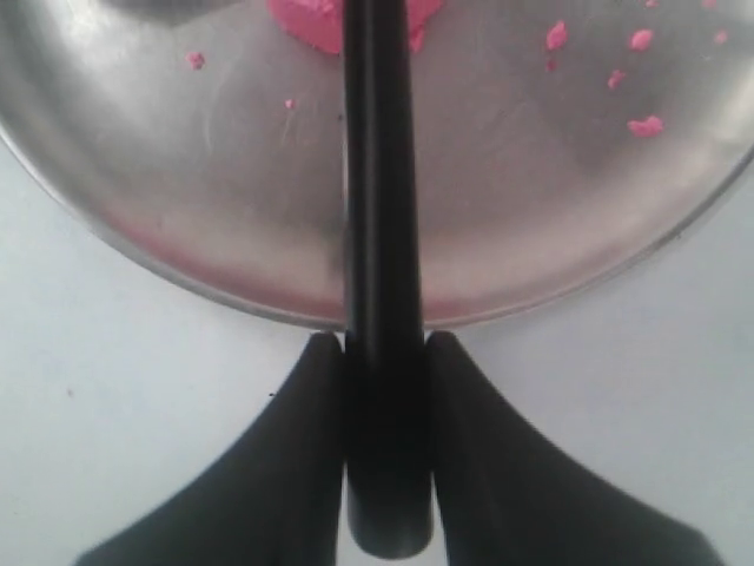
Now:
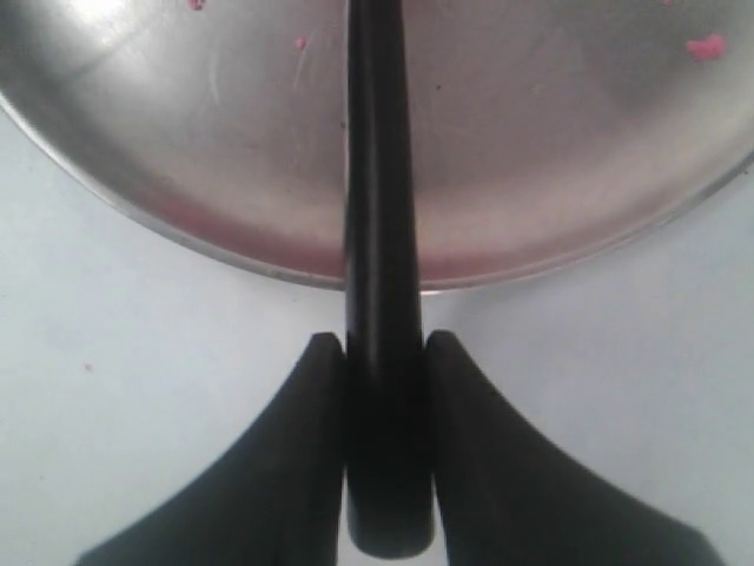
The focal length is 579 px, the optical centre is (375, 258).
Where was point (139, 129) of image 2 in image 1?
[135, 172]
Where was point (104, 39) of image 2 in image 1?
[107, 89]
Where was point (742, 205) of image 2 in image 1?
[677, 266]
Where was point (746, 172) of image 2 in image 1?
[680, 237]
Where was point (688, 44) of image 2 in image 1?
[630, 123]
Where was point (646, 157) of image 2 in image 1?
[593, 220]
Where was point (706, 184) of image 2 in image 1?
[644, 246]
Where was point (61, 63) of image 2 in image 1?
[66, 108]
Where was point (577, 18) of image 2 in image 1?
[536, 96]
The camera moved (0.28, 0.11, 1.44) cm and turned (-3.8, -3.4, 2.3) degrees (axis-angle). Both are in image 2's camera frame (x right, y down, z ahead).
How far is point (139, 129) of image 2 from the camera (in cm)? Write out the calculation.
In image 1: (135, 172)
Lens distortion: small
With the camera's turn undone = (135, 172) rotated by (3.8, 3.4, -2.3) degrees = (168, 144)
Disparity in x = 168 - 139 = 29 px
Pixels from centre = 168 - 375 = -207 px
Depth = (focal length * move right - pixels from centre * move ahead) / disparity = (579 * 0.28 - (-207) * 1.44) / 29 = (162.12 - (-298.08)) / 29 = 460.2 / 29 = 15.9 cm
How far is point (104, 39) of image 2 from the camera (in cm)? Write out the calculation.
In image 1: (107, 89)
Lens distortion: small
With the camera's turn undone = (107, 89) rotated by (3.8, 3.4, -2.3) degrees = (135, 62)
Disparity in x = 135 - 104 = 31 px
Pixels from centre = 135 - 375 = -240 px
Depth = (focal length * move right - pixels from centre * move ahead) / disparity = (579 * 0.28 - (-240) * 1.44) / 31 = (162.12 - (-345.6)) / 31 = 507.72 / 31 = 16.4 cm
